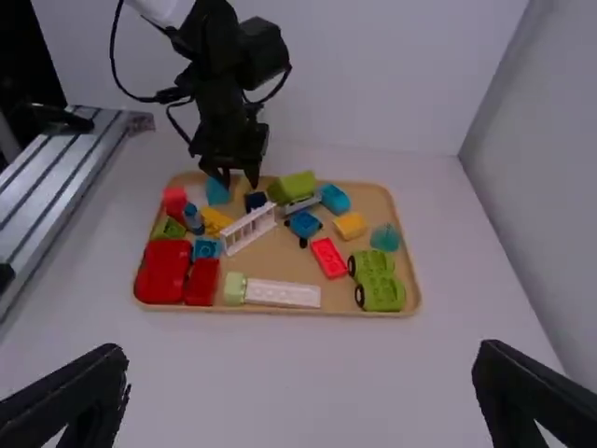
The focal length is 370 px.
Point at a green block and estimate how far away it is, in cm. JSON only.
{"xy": [235, 287], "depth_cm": 44.8}
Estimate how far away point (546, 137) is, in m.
0.545
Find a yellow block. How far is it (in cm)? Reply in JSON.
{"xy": [351, 226], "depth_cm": 55.7}
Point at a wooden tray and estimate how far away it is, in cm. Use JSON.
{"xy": [274, 257], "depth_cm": 52.5}
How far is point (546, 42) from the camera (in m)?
0.559
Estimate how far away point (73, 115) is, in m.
0.634
